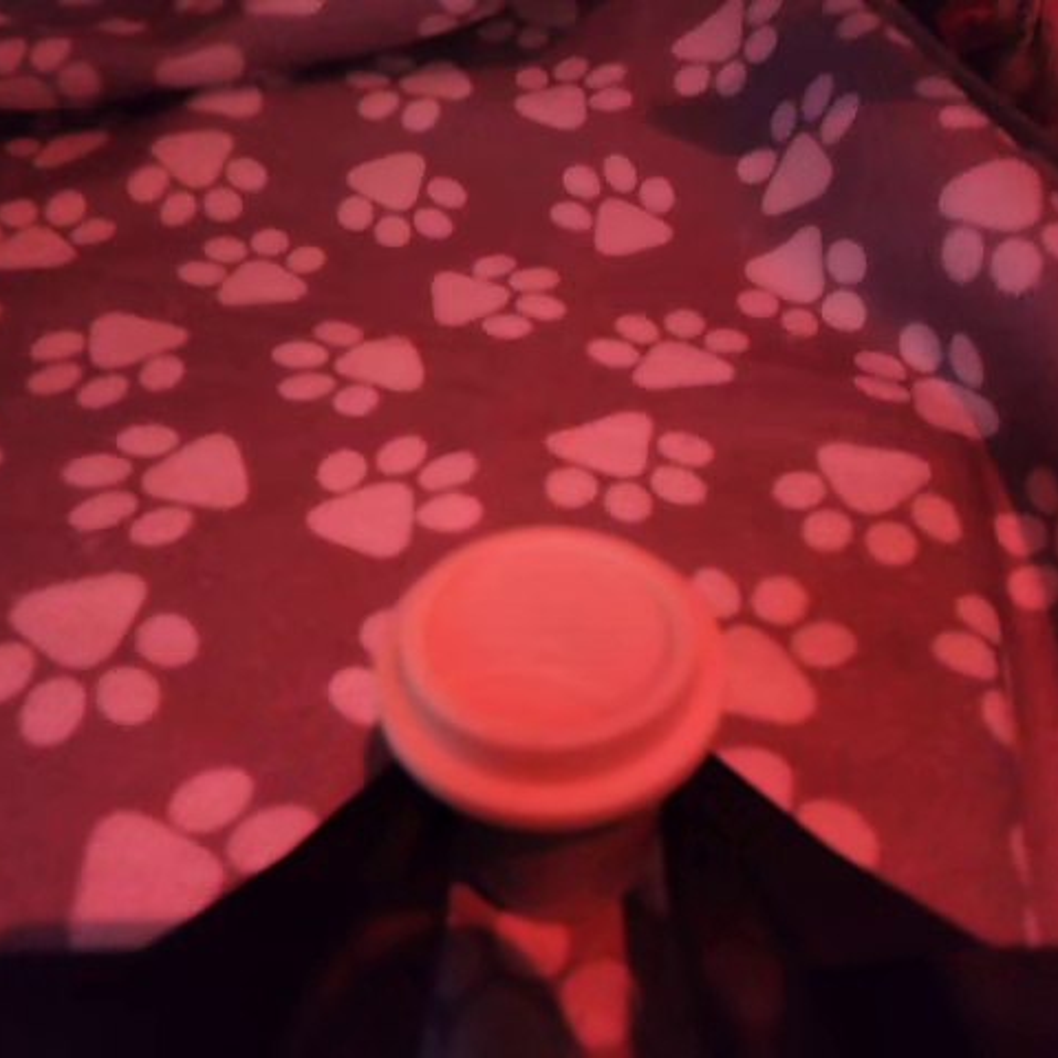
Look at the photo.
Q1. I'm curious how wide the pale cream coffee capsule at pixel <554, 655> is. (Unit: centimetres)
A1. about 3.5cm

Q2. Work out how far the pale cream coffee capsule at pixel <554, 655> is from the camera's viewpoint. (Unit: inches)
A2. about 3.9in

